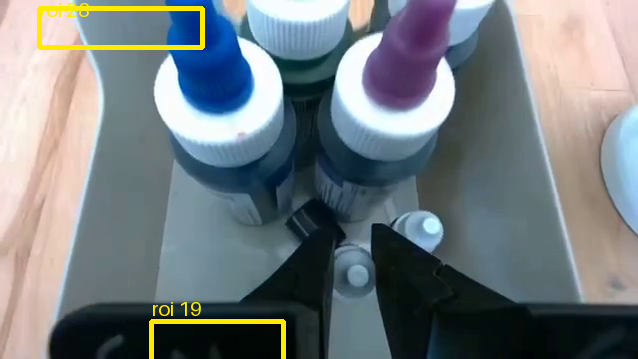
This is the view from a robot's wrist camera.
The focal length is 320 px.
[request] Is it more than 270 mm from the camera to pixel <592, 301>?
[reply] no
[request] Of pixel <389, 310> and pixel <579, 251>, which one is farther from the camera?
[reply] pixel <579, 251>
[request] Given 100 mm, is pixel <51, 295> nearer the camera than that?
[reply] no
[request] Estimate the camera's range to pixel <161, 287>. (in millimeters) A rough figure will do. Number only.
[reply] 139
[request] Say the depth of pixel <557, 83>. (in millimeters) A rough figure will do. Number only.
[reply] 177
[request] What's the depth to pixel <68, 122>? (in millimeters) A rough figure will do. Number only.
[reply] 148
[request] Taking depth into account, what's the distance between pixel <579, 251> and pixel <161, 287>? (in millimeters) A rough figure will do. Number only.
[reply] 195
